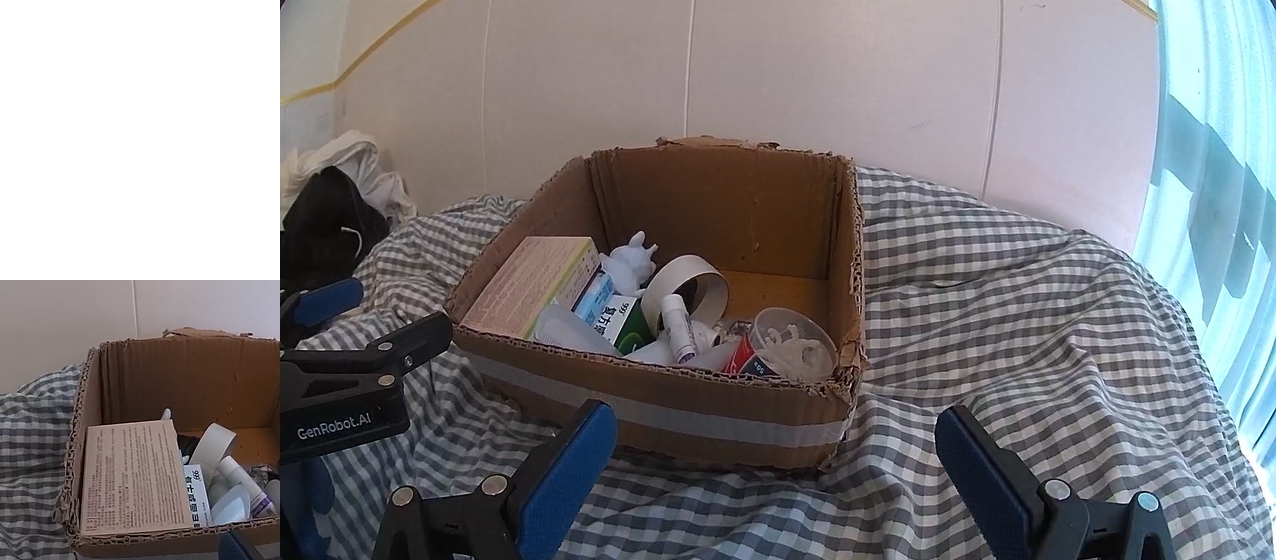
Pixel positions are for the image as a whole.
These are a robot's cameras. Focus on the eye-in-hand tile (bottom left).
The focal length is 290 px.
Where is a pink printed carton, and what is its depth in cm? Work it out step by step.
Location: (134, 476)
Endpoints: (83, 482), (183, 474)
Size in pixels = √((183 - 83)² + (482 - 474)²) = 100 px
Real size ≈ 7.1 cm
Depth = focal length · real size / size in pixels = 290 · 7.1 / 100 = 20.6 cm
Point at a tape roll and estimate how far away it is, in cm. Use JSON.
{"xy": [211, 446], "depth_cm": 28.2}
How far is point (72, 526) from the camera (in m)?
0.17
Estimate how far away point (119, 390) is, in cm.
35.3
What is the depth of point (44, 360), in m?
0.47
